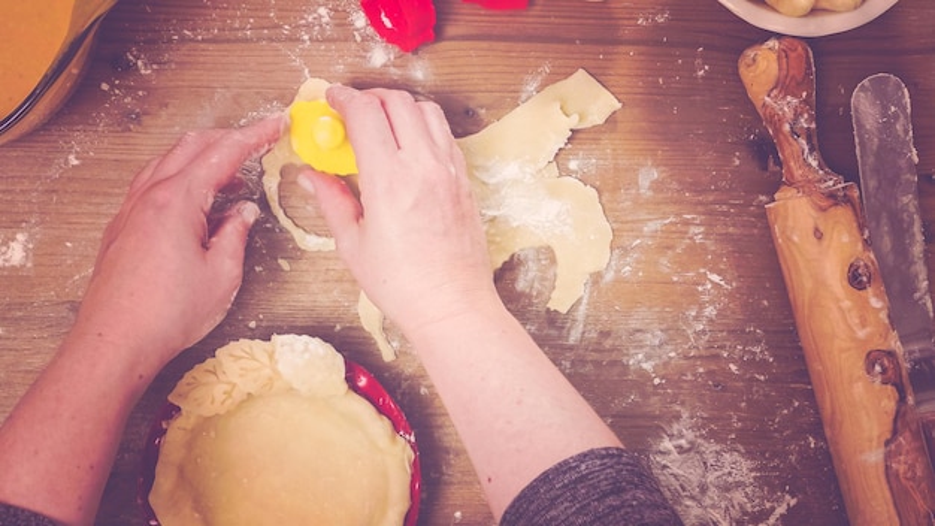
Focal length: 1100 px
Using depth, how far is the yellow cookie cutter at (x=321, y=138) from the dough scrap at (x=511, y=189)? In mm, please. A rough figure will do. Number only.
130
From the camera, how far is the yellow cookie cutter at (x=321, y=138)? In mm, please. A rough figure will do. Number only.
687
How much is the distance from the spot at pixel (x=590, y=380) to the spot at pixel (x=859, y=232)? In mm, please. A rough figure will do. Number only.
193
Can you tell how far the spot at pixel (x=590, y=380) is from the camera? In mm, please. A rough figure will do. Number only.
723
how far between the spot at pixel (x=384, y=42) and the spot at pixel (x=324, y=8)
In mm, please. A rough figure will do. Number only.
46
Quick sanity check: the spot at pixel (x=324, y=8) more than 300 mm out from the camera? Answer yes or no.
yes
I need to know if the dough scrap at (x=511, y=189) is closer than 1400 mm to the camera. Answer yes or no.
yes
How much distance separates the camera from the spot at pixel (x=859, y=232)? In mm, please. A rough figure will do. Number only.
678
